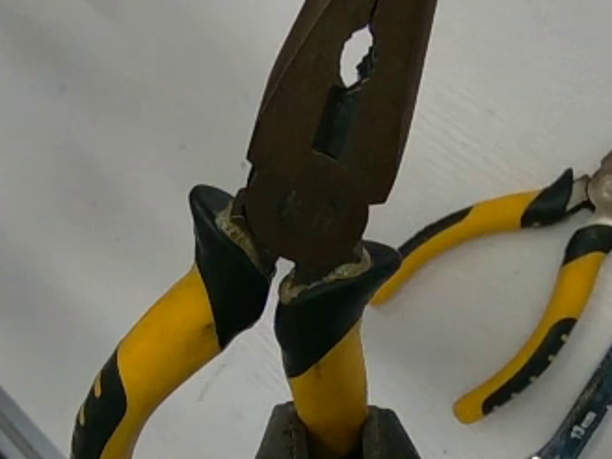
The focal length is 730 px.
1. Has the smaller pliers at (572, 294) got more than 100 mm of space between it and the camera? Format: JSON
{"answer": true}
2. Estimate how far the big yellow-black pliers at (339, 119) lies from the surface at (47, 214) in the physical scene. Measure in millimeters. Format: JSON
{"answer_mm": 325}
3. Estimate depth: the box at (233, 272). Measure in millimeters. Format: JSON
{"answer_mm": null}
